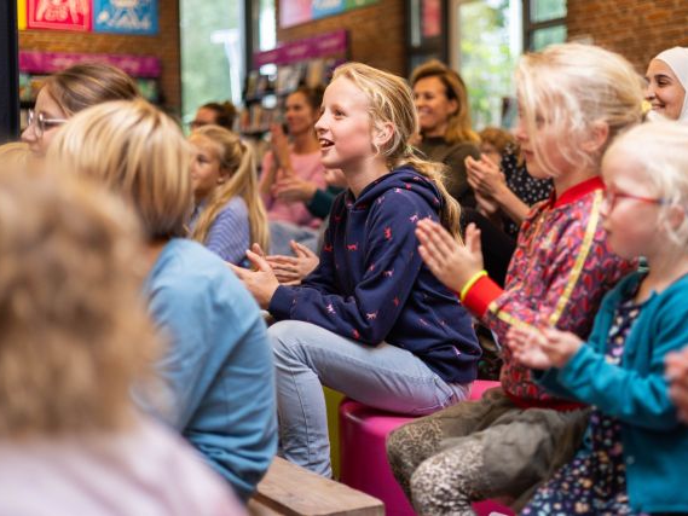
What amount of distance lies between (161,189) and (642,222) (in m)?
0.83

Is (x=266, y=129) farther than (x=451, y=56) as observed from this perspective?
Yes

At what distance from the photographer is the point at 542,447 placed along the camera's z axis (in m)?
2.07

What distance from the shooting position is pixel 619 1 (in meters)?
8.27

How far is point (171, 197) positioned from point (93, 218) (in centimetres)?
74

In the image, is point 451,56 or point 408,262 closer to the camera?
point 408,262

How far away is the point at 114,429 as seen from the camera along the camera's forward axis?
1.13 metres

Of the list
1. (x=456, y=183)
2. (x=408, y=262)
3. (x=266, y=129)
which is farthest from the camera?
(x=266, y=129)

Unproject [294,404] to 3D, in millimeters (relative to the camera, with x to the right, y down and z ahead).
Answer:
(-131, 385, 2837)

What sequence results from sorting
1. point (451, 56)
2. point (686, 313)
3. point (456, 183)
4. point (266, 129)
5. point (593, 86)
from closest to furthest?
point (686, 313) < point (593, 86) < point (456, 183) < point (451, 56) < point (266, 129)

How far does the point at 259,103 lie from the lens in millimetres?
12965

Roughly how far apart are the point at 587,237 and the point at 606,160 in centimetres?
18

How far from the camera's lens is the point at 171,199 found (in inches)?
72.7

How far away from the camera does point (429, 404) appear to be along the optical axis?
111 inches

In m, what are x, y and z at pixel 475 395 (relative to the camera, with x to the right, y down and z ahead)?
(0.37, 0.38, 2.99)

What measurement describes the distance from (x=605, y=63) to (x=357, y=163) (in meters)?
1.04

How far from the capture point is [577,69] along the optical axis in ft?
6.98

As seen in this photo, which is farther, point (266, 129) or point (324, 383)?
point (266, 129)

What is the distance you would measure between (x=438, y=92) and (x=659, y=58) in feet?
6.21

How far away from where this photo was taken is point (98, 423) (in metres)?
1.11

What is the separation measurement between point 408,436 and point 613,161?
82cm

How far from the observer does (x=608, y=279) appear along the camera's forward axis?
6.70 feet

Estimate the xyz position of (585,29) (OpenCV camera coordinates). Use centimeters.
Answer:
(194, -183, 860)
